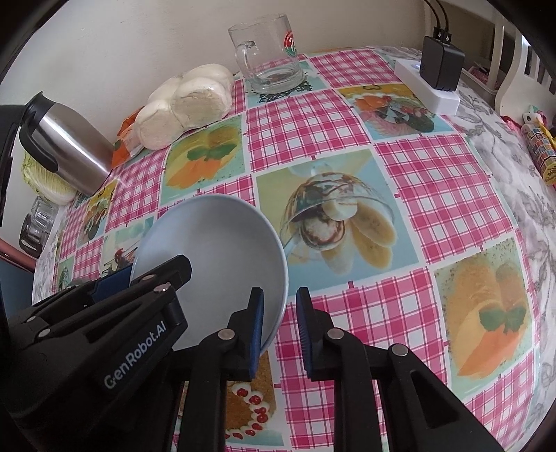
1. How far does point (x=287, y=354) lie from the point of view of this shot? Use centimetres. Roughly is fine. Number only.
14
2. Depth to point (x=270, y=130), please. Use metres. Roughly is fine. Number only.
0.22
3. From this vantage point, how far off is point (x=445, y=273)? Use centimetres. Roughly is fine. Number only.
12
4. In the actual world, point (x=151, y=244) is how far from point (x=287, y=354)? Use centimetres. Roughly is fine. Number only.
12
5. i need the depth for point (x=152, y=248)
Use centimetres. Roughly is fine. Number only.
13
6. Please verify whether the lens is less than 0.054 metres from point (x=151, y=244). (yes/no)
no
